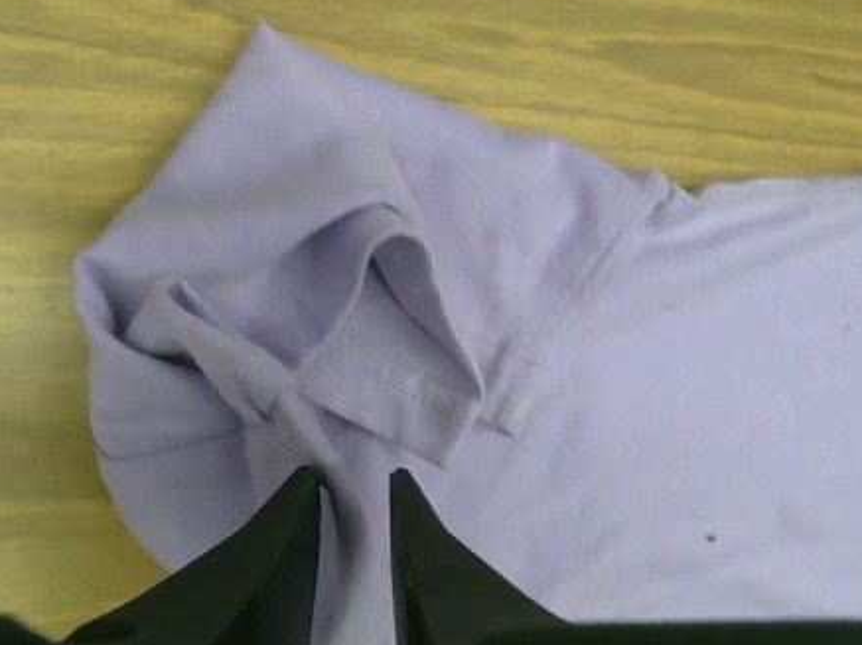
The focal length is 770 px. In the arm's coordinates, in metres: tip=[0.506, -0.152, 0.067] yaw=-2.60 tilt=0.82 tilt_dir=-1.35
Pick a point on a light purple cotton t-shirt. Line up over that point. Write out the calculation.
Light purple cotton t-shirt: pixel (717, 403)
Where the gripper would land: (319, 447)
Offset right in the image ≈ 0.131 m
Offset up in the image ≈ 0.001 m
Image right, in the arm's axes = (cos(yaw), sin(yaw)) = (cos(-2.60), sin(-2.60)) = (-0.857, -0.516)
Image up, in the arm's axes = (-sin(yaw), cos(yaw)) = (0.516, -0.857)
Move = offset right × image right + offset up × image up = 0.131 × (-0.857, -0.516) + 0.001 × (0.516, -0.857) = (-0.112, -0.068) m
Target = tip + move = (0.506, -0.152) + (-0.112, -0.068) = (0.394, -0.220) m
Length of the move = √((-0.112)² + (-0.068)²) = 0.131 m
Lined up before moving (within 0.02 m)? 0.131 ≥ 0.02, so no
